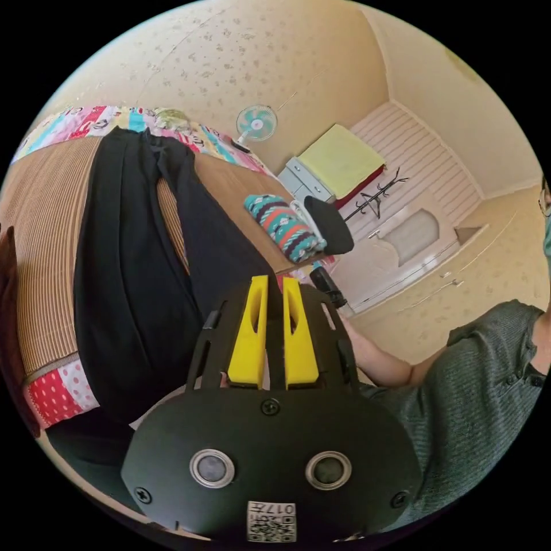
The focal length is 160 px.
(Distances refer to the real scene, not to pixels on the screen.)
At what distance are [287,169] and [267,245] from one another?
213.9 cm

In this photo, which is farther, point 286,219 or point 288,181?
point 288,181

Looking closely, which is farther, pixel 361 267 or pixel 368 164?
pixel 361 267

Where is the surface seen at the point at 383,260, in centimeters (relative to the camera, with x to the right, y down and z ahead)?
(163.9, -33.6, 220.8)

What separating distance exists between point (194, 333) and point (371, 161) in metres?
2.677

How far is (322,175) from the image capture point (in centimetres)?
202.5

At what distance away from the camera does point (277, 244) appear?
2.335 ft

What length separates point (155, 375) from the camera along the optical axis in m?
0.212

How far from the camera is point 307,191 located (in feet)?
6.818

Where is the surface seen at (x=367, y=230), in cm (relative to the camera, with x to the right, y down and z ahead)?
(136.8, -79.9, 220.3)

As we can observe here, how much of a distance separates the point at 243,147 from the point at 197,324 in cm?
171.2

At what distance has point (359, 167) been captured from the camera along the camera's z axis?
176.5 cm

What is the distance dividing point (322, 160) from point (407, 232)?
1670 millimetres

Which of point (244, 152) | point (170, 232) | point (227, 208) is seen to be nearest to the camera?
point (170, 232)

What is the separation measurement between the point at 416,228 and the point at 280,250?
7.944 ft

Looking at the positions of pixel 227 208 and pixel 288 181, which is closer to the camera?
pixel 227 208

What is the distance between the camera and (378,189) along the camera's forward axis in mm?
1916

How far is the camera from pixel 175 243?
0.329 meters

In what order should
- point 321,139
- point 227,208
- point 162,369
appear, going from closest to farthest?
1. point 162,369
2. point 227,208
3. point 321,139

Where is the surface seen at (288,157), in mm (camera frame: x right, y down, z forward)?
(154, -1891, 2027)

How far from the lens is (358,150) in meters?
1.684

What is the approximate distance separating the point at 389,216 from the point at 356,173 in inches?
31.45

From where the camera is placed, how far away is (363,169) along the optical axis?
5.753 ft
